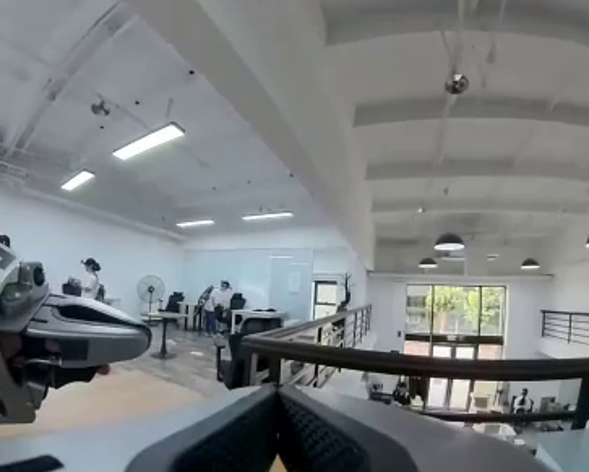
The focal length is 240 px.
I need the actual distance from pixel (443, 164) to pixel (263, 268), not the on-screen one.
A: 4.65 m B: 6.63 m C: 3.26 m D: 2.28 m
A: 4.65 m
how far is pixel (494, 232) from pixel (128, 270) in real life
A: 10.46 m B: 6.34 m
A: 10.46 m
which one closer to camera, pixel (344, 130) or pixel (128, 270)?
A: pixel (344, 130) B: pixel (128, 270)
A: pixel (344, 130)
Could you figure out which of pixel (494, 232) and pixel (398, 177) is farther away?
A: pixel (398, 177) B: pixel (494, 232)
B: pixel (494, 232)
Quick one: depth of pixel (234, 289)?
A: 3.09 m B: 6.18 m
B: 6.18 m
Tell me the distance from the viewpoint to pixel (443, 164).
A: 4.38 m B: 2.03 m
A: 4.38 m
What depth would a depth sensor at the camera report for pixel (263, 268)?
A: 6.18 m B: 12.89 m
A: 6.18 m
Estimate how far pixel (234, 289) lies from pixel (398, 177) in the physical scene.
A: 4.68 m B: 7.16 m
A: 4.68 m
